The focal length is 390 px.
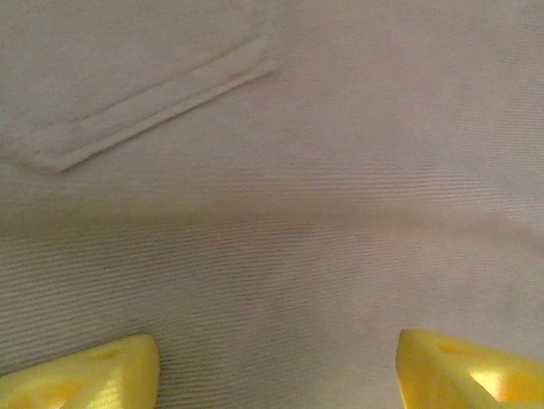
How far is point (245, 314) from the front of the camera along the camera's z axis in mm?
117

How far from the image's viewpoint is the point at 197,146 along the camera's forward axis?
0.109 metres

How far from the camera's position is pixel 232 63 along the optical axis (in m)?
0.112

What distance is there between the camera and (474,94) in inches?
6.03

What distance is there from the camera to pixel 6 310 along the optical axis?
90 mm

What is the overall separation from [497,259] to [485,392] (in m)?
0.120

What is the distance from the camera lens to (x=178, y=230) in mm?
108

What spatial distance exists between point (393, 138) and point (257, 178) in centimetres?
5.4

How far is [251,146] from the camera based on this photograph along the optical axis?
116mm

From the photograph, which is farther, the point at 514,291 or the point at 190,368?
the point at 514,291

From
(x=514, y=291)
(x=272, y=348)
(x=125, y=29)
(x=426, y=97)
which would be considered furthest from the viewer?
(x=514, y=291)

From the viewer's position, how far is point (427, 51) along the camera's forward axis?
0.142m

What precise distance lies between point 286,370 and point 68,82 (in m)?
0.105

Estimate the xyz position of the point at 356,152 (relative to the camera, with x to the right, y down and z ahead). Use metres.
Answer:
(0.029, -0.017, 0.131)

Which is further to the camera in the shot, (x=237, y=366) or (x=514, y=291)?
(x=514, y=291)

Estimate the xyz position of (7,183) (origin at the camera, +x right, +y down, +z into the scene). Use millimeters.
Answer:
(-63, -5, 91)

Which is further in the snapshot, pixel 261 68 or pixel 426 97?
pixel 426 97

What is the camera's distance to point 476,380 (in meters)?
0.067

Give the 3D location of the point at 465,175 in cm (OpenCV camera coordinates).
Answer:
(7.7, -1.2, 15.3)

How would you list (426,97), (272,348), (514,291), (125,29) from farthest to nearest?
1. (514,291)
2. (426,97)
3. (272,348)
4. (125,29)

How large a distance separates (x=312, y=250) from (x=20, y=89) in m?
0.092

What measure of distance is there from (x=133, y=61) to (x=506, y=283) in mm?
170

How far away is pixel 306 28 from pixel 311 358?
0.107 m
